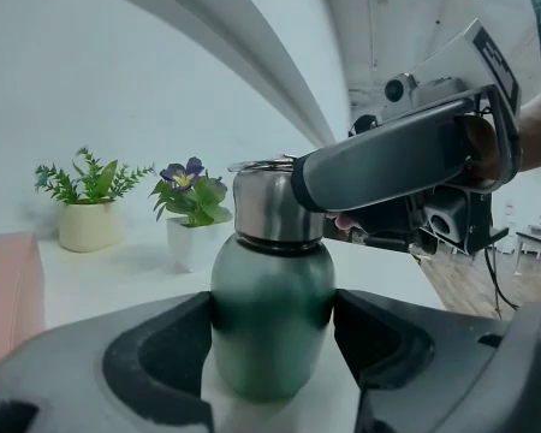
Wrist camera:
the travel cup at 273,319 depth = 7 centimeters.
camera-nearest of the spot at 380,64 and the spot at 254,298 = The spot at 254,298.
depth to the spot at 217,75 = 52 centimeters.
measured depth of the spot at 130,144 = 35 centimeters.
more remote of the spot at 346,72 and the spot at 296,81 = The spot at 346,72.
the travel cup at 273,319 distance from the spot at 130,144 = 49 centimeters.
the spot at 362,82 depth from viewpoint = 283 centimeters.
